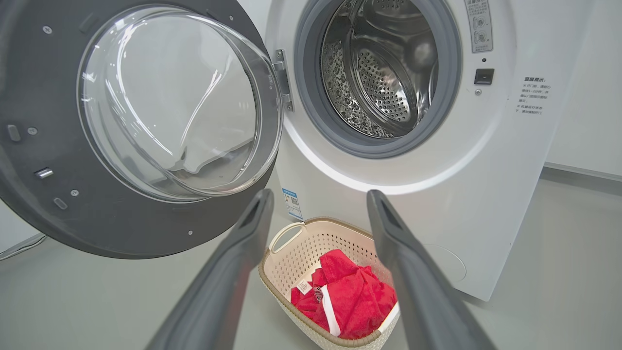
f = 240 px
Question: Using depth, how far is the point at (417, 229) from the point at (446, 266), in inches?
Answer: 4.1 inches

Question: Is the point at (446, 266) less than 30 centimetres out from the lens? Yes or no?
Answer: no

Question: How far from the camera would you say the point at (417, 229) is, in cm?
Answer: That's 50.7 centimetres.

